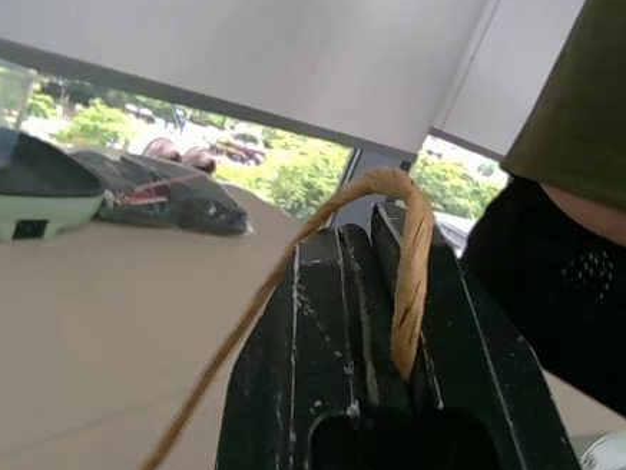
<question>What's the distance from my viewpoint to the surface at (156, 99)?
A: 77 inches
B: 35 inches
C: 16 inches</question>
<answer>B</answer>
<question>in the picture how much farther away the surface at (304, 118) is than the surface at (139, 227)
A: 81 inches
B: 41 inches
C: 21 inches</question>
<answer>C</answer>
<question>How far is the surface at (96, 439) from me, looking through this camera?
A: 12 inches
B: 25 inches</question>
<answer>A</answer>
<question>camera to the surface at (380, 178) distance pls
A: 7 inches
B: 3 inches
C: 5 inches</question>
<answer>B</answer>
